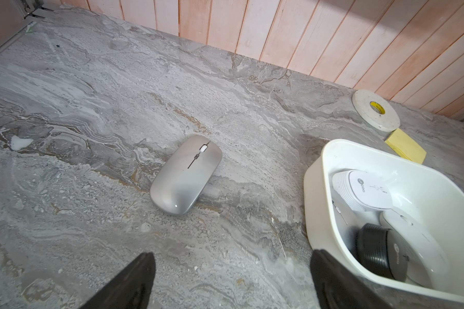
[request] How far is the silver mouse at (183, 176) from where the picture was taken?
A: 17 inches B: 74 inches C: 35 inches D: 8 inches
[reply] D
[request] how far is the hand from the white mouse at (427, 258) at the finger tips
A: 42 inches B: 12 inches C: 22 inches D: 6 inches
[reply] B
[request] Is the silver mouse at (183, 176) left or right of the robot hand?
A: left B: right
[reply] A
